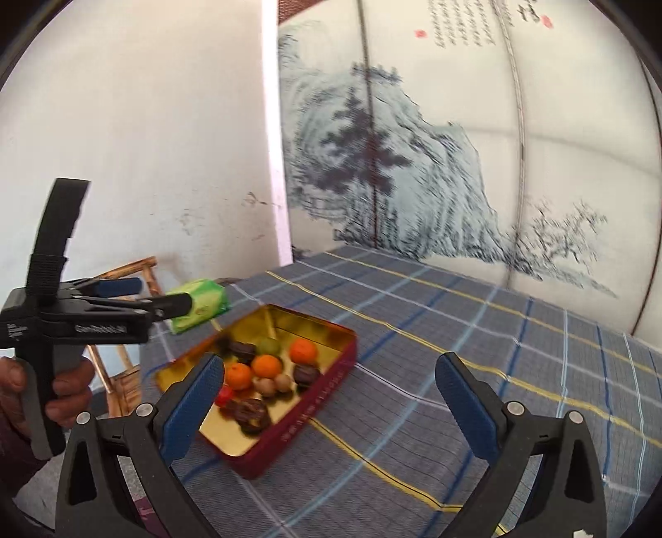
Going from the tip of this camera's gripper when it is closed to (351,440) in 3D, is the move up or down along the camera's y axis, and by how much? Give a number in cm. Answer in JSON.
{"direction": "down", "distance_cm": 13.4}

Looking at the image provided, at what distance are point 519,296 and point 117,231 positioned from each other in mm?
1354

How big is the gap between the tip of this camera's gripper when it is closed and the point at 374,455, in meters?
0.174

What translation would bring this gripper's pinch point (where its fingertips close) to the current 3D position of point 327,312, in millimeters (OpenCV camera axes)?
(-5, 22, 358)

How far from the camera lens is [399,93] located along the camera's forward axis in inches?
25.26

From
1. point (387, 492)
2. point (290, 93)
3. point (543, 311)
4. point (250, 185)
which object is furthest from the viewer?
point (250, 185)

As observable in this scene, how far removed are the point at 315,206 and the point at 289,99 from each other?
0.533m

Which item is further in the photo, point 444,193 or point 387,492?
point 444,193

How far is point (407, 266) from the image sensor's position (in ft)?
2.322

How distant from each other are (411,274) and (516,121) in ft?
1.828

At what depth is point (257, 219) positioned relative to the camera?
3.922 ft

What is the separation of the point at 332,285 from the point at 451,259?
1.399ft

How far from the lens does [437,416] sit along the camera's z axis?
0.253 meters

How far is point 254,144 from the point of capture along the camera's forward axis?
1046mm

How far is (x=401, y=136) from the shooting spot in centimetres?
70.7

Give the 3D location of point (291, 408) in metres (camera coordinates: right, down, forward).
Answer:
(-0.037, 0.123, 0.225)

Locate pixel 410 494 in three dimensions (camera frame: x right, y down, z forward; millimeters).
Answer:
(76, 200, 168)

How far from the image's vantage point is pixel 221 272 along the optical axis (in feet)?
3.745

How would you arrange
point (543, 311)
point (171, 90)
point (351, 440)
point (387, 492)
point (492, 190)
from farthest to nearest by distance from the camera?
point (171, 90) → point (492, 190) → point (543, 311) → point (351, 440) → point (387, 492)

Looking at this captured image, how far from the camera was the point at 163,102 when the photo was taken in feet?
2.206

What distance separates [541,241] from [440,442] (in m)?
0.638

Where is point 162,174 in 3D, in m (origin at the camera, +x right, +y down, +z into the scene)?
(-0.679, -0.439, 0.804)

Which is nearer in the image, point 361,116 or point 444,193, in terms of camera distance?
point 444,193

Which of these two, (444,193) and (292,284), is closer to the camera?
(292,284)

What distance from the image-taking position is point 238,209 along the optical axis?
43.80 inches

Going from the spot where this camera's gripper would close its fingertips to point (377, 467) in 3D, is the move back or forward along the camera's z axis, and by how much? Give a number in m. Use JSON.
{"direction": "forward", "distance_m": 0.074}

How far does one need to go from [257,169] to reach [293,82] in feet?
1.494
